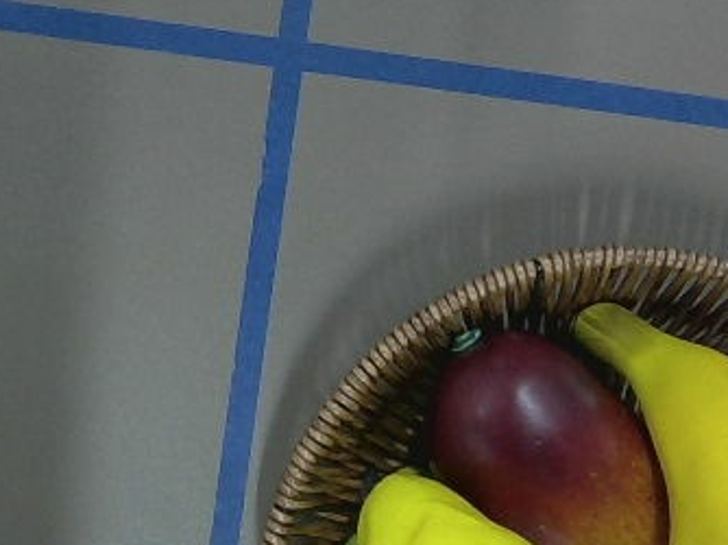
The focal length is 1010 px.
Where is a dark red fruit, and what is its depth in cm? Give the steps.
Position in the image: (541, 447)
Edges: (438, 382), (665, 511)
Size in pixels = sqrt((665 - 438)**2 + (511 - 382)**2) = 261 px
Real size ~ 7.3 cm
Distance = focal length * real size / size in pixels = 1010 * 7.3 / 261 = 28.2 cm
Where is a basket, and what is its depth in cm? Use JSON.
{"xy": [306, 511], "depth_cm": 31.8}
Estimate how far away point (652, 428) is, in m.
0.293
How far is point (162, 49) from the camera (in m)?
0.342
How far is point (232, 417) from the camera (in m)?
0.350
